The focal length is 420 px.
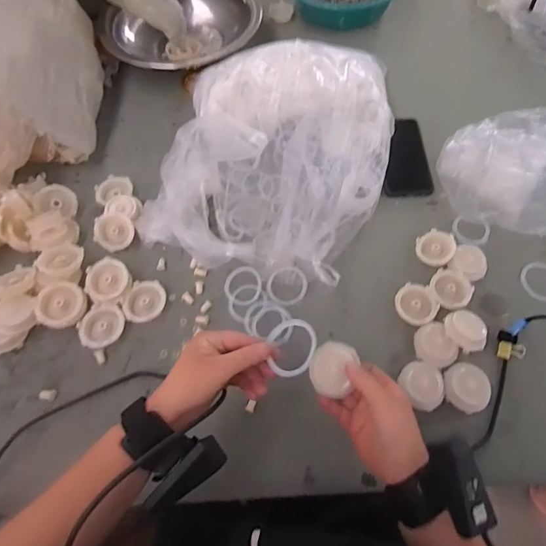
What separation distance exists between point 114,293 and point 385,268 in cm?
37.4

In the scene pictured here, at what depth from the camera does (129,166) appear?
0.712 m

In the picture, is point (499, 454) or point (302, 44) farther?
point (302, 44)

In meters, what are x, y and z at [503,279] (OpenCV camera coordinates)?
(0.332, 0.009, 0.570)

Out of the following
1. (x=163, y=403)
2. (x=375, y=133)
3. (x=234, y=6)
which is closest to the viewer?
(x=163, y=403)

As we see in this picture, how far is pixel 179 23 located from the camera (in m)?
0.730

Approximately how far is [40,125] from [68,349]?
32.3cm

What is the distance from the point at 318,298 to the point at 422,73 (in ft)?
1.749

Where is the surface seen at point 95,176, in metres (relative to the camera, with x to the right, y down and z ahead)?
(-0.285, -0.162, 0.702)

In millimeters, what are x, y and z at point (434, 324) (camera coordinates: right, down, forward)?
(206, 64, 518)

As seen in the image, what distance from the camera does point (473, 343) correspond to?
0.506 meters

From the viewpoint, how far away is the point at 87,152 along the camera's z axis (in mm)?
698

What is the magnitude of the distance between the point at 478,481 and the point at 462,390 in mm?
158

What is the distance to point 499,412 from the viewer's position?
0.489 metres

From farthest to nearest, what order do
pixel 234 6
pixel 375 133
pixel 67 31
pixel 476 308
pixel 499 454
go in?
pixel 234 6, pixel 67 31, pixel 375 133, pixel 476 308, pixel 499 454

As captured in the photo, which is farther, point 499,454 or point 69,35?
point 69,35

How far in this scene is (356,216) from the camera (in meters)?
0.610

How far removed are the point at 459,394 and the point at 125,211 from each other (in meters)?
0.517

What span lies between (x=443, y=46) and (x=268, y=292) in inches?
26.04

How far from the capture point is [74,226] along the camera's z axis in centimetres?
64.1

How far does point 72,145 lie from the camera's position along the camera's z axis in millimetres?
674

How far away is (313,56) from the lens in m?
0.613

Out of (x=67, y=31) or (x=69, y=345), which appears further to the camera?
(x=67, y=31)
